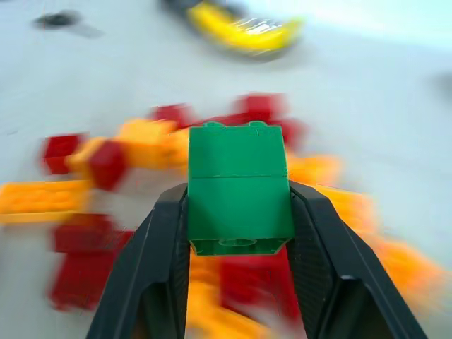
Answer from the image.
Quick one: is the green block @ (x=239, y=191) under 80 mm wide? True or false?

true

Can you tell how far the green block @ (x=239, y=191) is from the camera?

About 9 cm.

